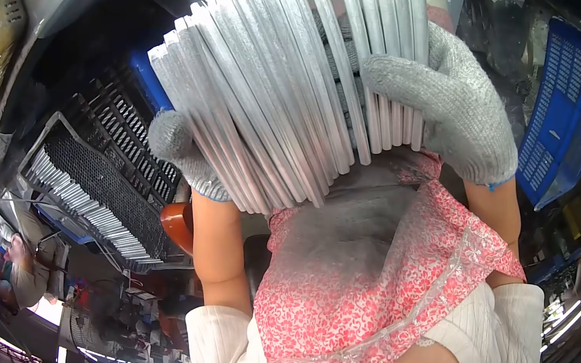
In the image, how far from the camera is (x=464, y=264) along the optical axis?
0.131m

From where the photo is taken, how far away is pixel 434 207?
0.178 metres

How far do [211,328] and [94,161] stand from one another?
57.9 cm

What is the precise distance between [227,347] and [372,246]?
173mm

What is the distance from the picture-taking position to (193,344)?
0.620ft

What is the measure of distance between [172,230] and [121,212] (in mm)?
394

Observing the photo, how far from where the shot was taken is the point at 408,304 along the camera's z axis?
0.421 ft

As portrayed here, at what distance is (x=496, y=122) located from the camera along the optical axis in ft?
0.312

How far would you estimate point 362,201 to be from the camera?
245 mm

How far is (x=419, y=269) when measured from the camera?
13.7 cm

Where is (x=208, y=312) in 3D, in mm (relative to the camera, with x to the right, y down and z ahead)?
(-92, 143, 215)

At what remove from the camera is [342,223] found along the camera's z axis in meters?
0.238

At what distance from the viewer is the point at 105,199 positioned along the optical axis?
0.506 m

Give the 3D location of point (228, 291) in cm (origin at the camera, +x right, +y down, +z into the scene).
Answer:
(-8.4, 14.6, 28.1)

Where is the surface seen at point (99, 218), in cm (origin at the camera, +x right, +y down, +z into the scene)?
(-59.3, 10.6, 53.9)

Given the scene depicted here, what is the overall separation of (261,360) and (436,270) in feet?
0.498
